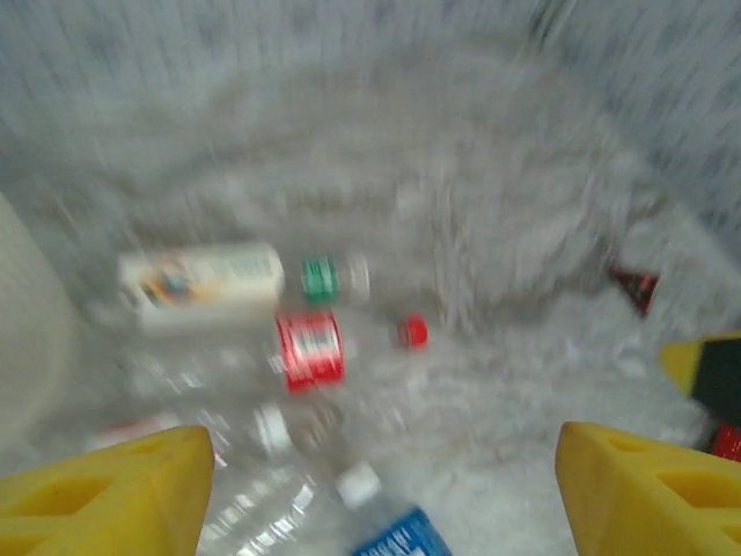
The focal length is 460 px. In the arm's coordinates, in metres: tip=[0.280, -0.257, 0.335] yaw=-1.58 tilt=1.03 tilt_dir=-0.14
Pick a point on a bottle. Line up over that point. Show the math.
Bottle: pixel (313, 348)
Going straight down, the gripper lands at: (301, 537)
Error right in the image ≈ -0.006 m, ignoring height (the point only appears right of the landing spot because of the viewpoint)
Error up in the image ≈ 0.123 m
Image right, in the arm's axes = (cos(yaw), sin(yaw)) = (cos(-1.58), sin(-1.58)) = (-0.009, -1.000)
Image up, in the arm's axes = (-sin(yaw), cos(yaw)) = (1.000, -0.009)
Move = error right × image right + error up × image up = -0.006 × (-0.009, -1.000) + 0.123 × (1.000, -0.009) = (0.123, 0.005) m
Goal = tip + move = (0.280, -0.257) + (0.123, 0.005) = (0.403, -0.252) m
Length of the move = √(0.123² + 0.005²) = 0.123 m
Lined up to begin with (within 0.02 m)? 0.123 ≥ 0.02, so no
